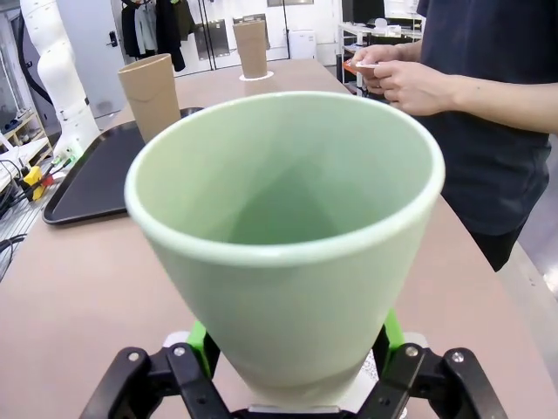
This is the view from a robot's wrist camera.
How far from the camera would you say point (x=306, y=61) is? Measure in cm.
91.5
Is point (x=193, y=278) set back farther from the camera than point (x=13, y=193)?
No.
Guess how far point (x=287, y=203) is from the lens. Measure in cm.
12.5
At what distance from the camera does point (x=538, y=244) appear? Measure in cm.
131.1
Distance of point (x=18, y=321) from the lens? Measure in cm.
25.5
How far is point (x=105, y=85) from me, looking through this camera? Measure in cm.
344.7
